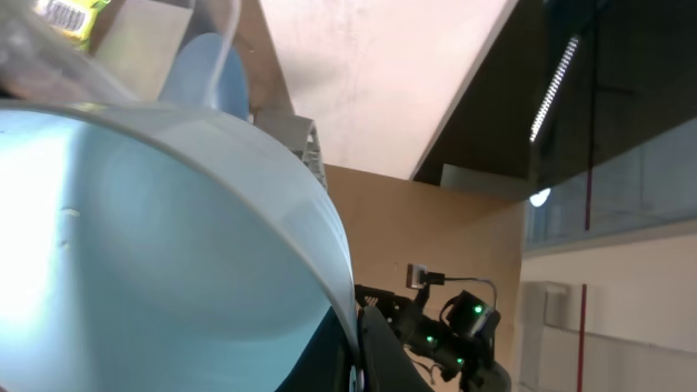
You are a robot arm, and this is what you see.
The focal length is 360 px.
the point at <324, 351> depth	69 millimeters.
3D distance between the point at <340, 359> and the point at <417, 301>	542 millimeters.
the point at <417, 301> z distance from camera	579 millimeters.
distance camera to the point at <244, 294>	152 millimeters.
the point at <340, 359> depth value	67 millimeters.
the point at <31, 259> range from camera	125 millimeters.
lens-to-point at <600, 325> distance	2196 millimeters.
